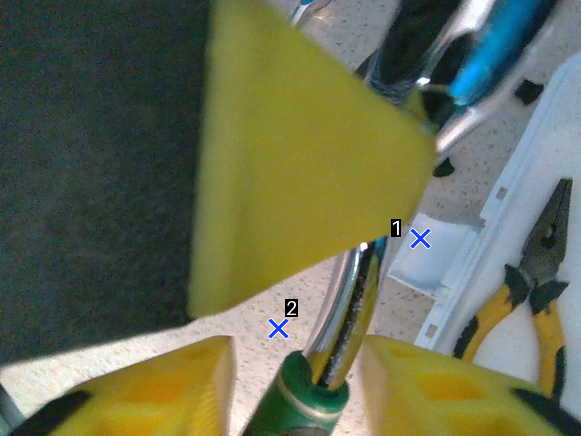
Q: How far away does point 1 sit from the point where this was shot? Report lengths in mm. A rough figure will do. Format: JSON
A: {"result_mm": 232}
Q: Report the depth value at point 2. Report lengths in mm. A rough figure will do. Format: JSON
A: {"result_mm": 291}
